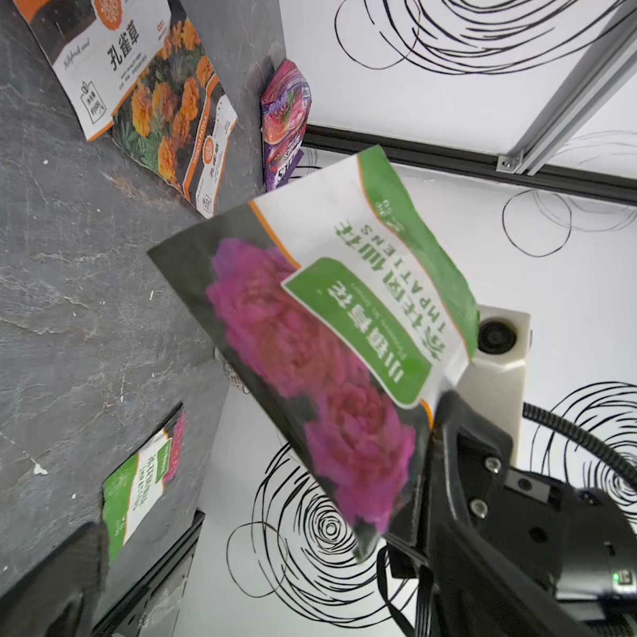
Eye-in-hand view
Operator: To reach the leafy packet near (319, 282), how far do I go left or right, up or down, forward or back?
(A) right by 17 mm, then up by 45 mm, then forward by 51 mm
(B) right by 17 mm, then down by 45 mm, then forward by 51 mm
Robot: (A)
